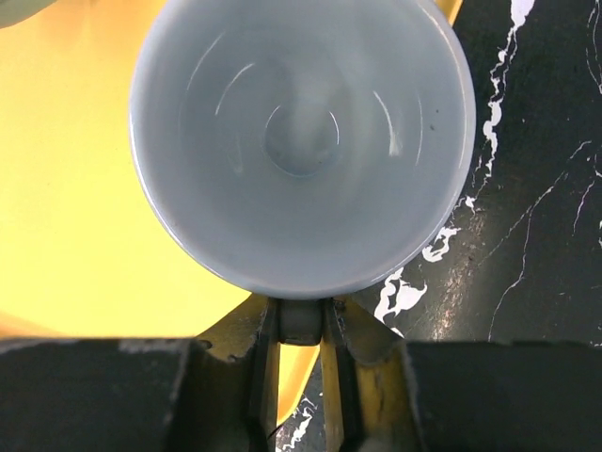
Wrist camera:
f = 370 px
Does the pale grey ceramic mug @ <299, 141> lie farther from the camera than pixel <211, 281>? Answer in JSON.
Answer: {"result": false}
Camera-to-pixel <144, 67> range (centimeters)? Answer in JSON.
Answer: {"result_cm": 8.6}
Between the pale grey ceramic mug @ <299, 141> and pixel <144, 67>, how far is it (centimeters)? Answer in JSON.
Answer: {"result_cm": 4.8}
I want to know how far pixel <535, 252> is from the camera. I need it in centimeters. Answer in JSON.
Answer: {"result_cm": 19.3}
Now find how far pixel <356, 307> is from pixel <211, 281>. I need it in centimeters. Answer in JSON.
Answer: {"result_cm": 11.9}
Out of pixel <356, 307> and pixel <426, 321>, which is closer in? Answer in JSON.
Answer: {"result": "pixel <356, 307>"}
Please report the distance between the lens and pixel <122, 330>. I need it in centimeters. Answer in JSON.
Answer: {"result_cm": 21.0}
